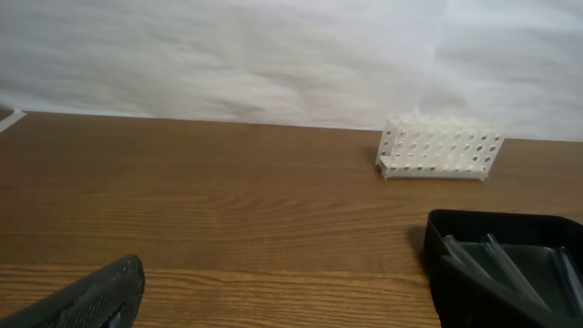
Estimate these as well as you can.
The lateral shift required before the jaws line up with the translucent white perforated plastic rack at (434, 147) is 21.9 centimetres right.
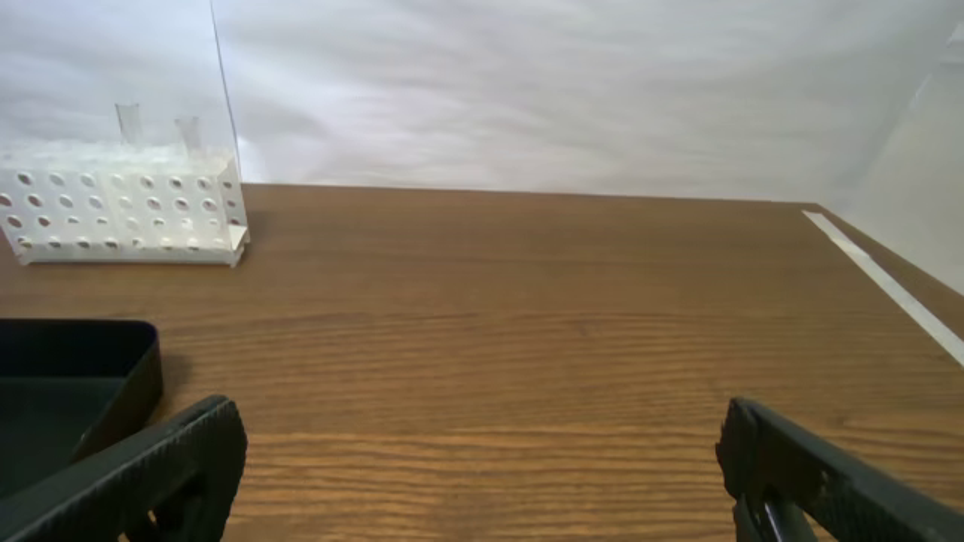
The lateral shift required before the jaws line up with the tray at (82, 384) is 26.4 centimetres left.
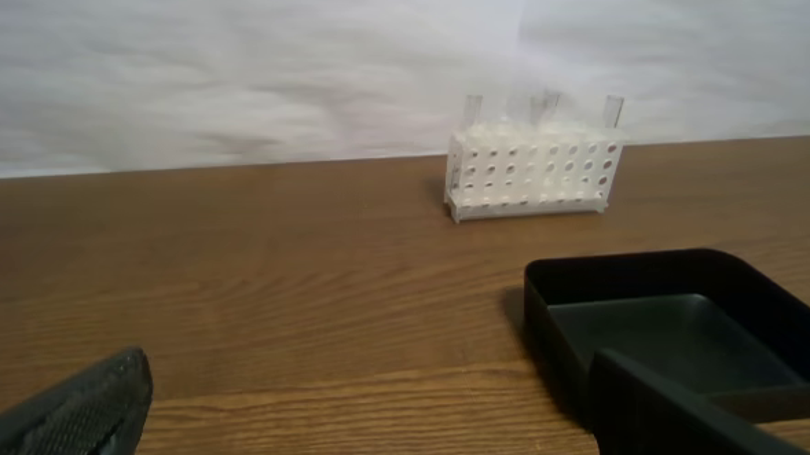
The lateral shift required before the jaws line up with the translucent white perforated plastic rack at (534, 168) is 16.7 centimetres right.
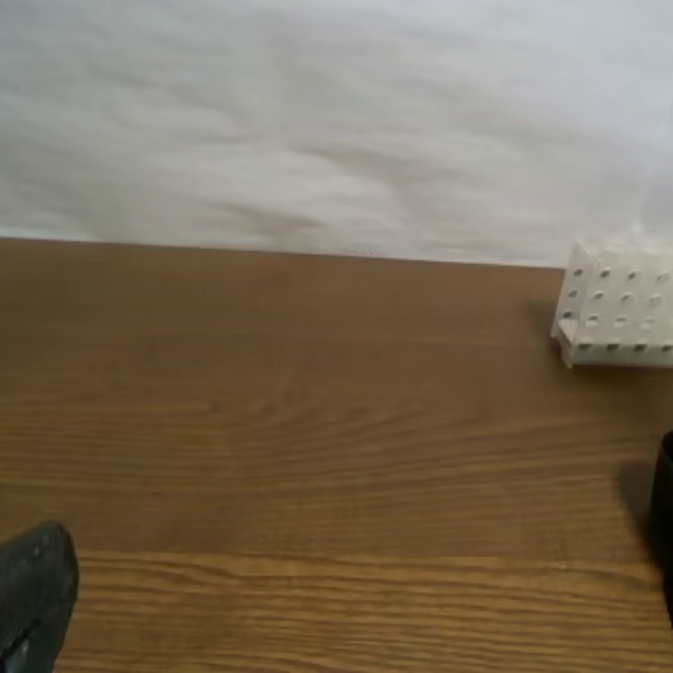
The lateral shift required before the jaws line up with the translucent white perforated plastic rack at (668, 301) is 21.6 centimetres right.
